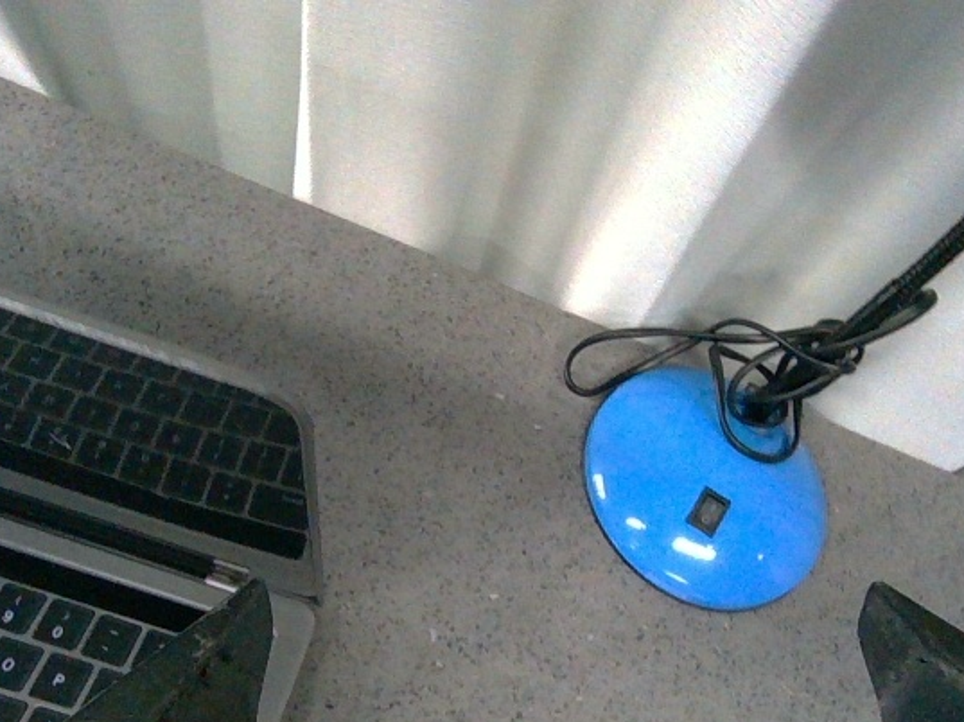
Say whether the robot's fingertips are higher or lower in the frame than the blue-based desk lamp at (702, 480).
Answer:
In the frame, the robot's fingertips appear lower than the blue-based desk lamp at (702, 480).
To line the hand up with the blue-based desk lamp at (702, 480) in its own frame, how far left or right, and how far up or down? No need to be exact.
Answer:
The in-plane displacement from the gripper axis to the blue-based desk lamp at (702, 480) amounts to 0.09 metres to the right and 0.13 metres down.
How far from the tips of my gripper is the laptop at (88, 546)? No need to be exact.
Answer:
Around 0.26 metres to the laptop at (88, 546).
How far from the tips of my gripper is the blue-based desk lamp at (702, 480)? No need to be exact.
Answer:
Around 0.27 metres to the blue-based desk lamp at (702, 480).
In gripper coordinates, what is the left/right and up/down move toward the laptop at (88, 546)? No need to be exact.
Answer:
To line the gripper up with the laptop at (88, 546) in its own frame, it should move 0.17 metres to the left and 0.11 metres down.
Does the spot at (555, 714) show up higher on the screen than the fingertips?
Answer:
No.
